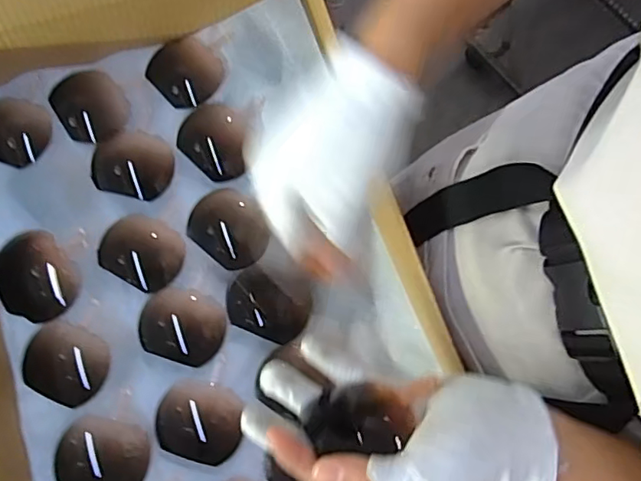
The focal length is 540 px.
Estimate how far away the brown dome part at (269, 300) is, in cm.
43.8
